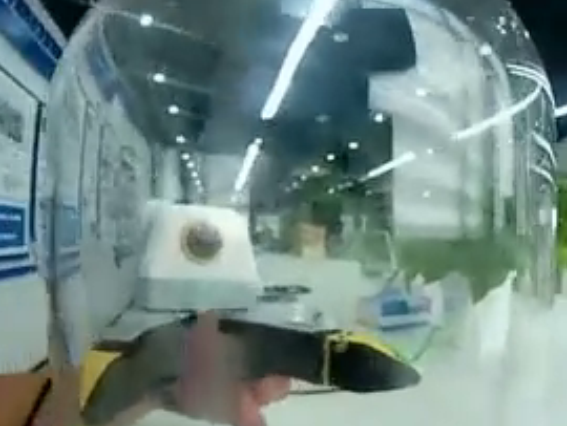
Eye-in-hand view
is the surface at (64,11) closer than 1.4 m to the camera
no
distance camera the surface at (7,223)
2.3 m
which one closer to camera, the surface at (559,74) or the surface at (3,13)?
the surface at (3,13)
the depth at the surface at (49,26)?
2.8 m
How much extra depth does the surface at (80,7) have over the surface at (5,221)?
0.8 m
